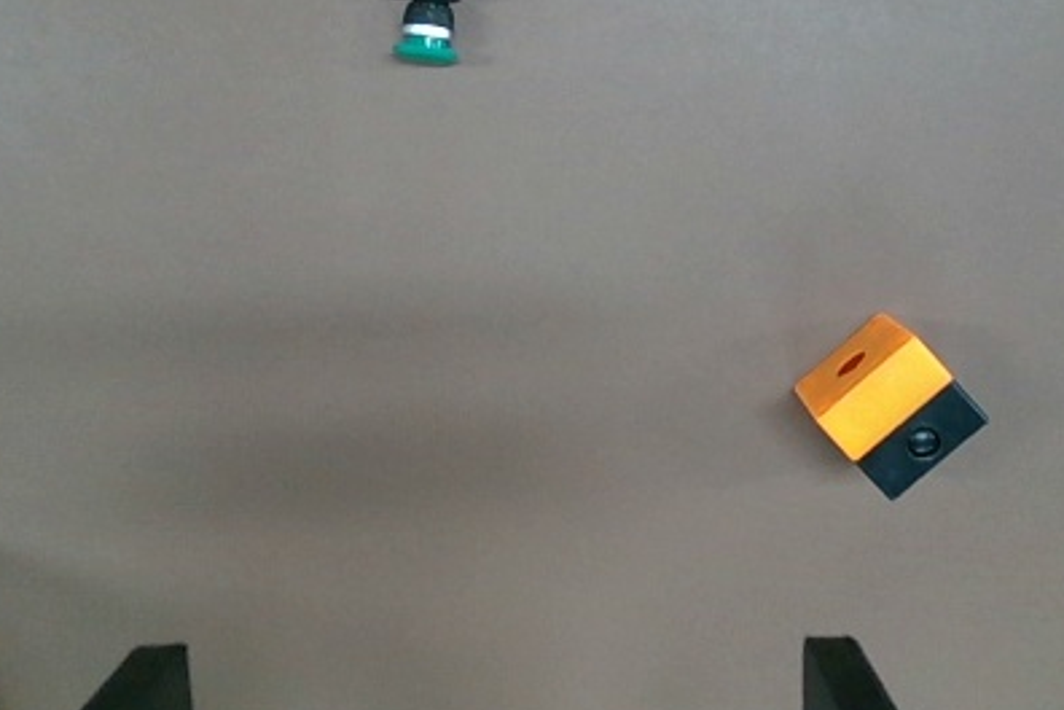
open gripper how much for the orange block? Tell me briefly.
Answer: 0.070 metres wide.
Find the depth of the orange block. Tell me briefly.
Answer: It's 0.572 metres away.
